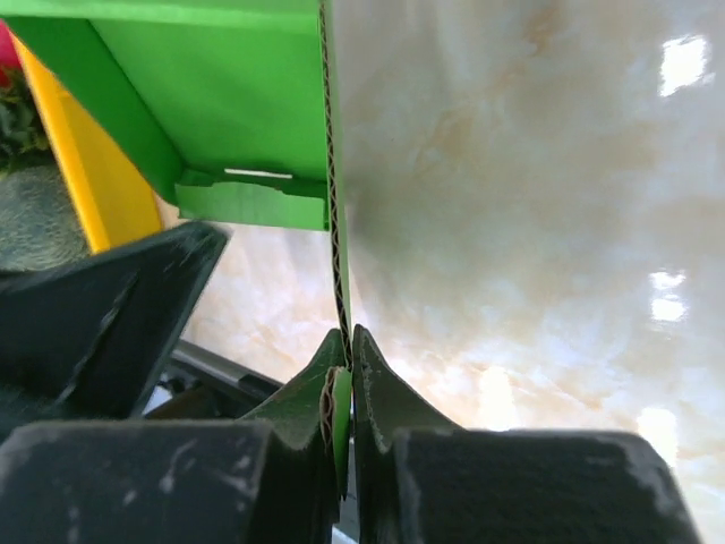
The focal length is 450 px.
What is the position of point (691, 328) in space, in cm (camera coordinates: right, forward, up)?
(11.1, 14.9, -1.8)

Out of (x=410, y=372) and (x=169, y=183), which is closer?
(x=169, y=183)

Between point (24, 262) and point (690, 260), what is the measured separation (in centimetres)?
40.0

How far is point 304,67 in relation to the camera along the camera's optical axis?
0.151m

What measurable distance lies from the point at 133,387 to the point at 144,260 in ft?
0.151

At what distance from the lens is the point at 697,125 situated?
12.8 cm

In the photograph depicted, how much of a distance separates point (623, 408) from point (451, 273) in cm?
8.8

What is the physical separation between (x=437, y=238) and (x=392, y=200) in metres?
0.029

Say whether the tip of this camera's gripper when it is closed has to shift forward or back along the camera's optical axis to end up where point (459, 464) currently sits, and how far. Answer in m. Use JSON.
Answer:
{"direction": "back", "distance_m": 0.117}

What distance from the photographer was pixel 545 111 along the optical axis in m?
0.153

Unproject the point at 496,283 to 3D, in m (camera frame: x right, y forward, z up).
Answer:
(0.058, 0.192, -0.004)

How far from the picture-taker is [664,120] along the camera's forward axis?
13.2 centimetres

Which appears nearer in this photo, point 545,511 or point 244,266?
point 545,511

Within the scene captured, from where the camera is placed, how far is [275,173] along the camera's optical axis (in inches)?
8.73

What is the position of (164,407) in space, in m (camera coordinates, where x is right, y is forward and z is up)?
(-0.185, 0.412, -0.123)

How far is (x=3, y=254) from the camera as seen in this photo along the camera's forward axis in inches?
12.66

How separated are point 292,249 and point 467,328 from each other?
122mm

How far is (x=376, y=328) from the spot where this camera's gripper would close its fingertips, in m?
0.106

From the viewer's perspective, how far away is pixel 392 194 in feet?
0.691

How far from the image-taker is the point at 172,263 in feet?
0.540

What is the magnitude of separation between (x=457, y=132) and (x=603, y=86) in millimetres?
54

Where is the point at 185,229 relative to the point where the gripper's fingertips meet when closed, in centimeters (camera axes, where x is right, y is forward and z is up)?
(-6.3, 1.8, 3.8)

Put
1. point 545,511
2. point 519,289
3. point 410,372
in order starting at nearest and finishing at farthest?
point 545,511 < point 519,289 < point 410,372

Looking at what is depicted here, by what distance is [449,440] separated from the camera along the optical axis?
0.109 ft

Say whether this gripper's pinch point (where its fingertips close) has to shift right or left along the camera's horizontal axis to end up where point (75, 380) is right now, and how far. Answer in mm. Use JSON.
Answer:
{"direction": "left", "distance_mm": 95}

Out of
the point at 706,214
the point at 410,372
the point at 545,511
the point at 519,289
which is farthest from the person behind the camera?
the point at 410,372

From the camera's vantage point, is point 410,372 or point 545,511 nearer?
point 545,511
